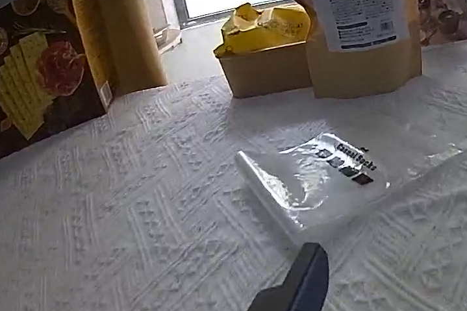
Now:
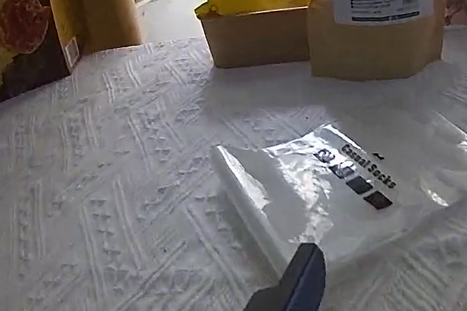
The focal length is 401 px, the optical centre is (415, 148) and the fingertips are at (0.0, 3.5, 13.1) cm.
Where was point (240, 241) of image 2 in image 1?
[258, 217]
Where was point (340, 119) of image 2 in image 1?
[336, 127]
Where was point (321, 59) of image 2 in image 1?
[321, 83]
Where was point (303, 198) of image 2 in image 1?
[306, 184]
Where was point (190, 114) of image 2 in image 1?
[216, 134]
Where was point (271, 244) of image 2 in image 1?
[284, 215]
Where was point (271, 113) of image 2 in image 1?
[282, 128]
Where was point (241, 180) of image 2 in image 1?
[259, 176]
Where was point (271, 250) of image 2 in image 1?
[284, 220]
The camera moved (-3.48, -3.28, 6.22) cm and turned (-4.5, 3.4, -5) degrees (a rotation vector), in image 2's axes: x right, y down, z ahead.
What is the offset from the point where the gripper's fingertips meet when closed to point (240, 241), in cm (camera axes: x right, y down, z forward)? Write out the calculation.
In image 1: (258, 217)
Lens distortion: noticeable, but triangulation still works here
With the camera's turn undone = (258, 217) rotated by (4.5, -3.4, 5) degrees = (227, 171)
Shift in y = 171 - 241 = -70 px
Pixels from centre = 171 - 148 = 23 px
Depth = (focal length * move down - pixels from centre * move ahead) / shift = (401 * (-3.28) - 23 * 6.22) / (-70) = (-1315.28 - 143.06) / (-70) = -1458.34 / (-70) = 20.8 cm
Right of the camera ~ -10.0 cm
Down from the camera ~ 5.3 cm
From the fingertips = (right, down, depth) - fingertips = (-10.0, 5.3, 20.8) - (0.0, 3.5, 13.1) = (-10.0, 1.8, 7.7) cm
Between the fingers? no
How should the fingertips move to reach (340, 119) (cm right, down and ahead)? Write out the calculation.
In image 1: (336, 127)
Lens distortion: small
With the camera's turn undone = (336, 127) rotated by (4.5, -3.4, 5) degrees = (314, 87)
Shift in y = 87 - 119 = -32 px
Pixels from centre = 87 - 148 = -61 px
Depth = (focal length * move down - pixels from centre * move ahead) / shift = (401 * (-3.28) - (-61) * 6.22) / (-32) = (-1315.28 - (-379.42)) / (-32) = -935.86 / (-32) = 29.2 cm
Right of the camera = (x - centre x) * depth / focal length = (340 - 415) * 29.2 / 401 = -5.5 cm
Down from the camera = (y - centre y) * depth / focal length = (119 - 148) * 29.2 / 401 = -2.1 cm
From the fingertips = (right, down, depth) - fingertips = (-5.5, -2.1, 29.2) - (0.0, 3.5, 13.1) = (-5.5, -5.6, 16.1) cm
Between the fingers? no
